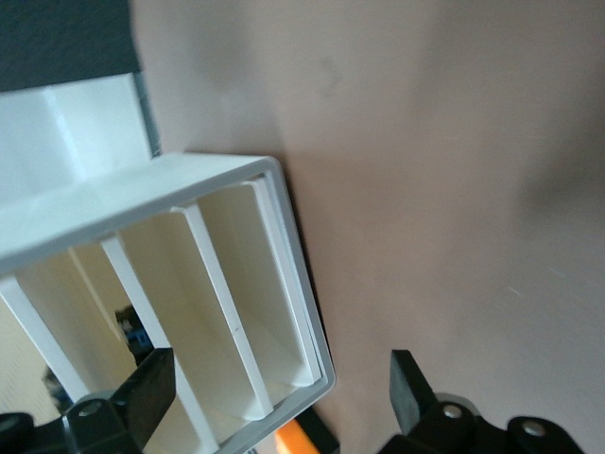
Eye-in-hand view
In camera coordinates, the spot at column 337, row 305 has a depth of 364 mm.
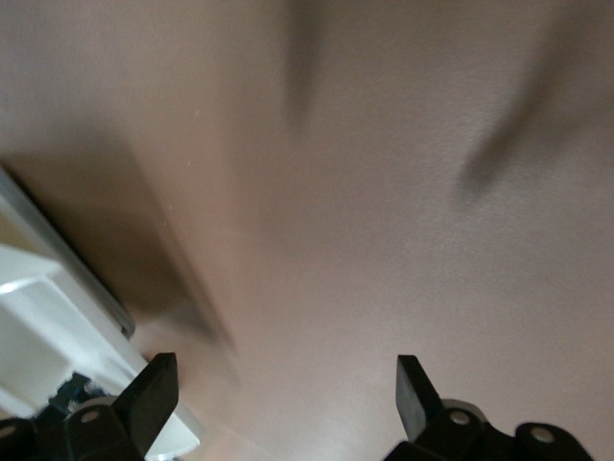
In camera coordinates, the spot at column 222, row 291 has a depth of 339 mm.
